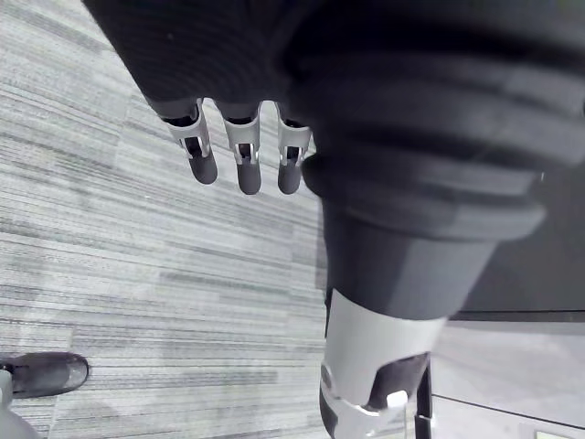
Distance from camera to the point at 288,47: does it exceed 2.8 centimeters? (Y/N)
Y
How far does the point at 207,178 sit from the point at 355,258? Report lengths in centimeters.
14.5
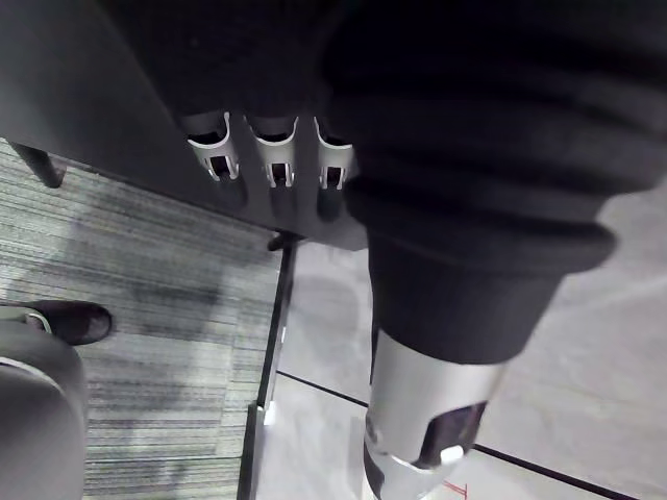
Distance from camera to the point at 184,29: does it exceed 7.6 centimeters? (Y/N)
Y
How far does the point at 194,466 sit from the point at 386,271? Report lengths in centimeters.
71.0
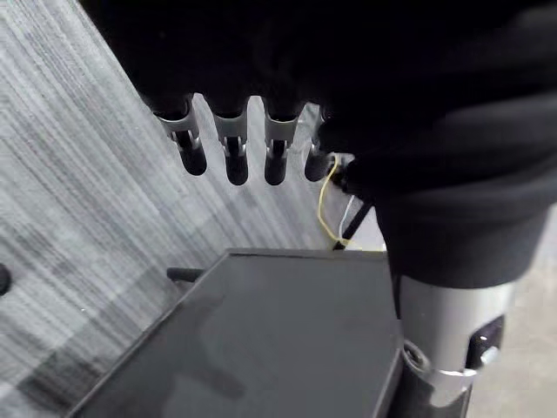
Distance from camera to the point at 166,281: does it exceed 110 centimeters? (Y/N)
N
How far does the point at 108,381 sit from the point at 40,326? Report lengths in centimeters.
22.6
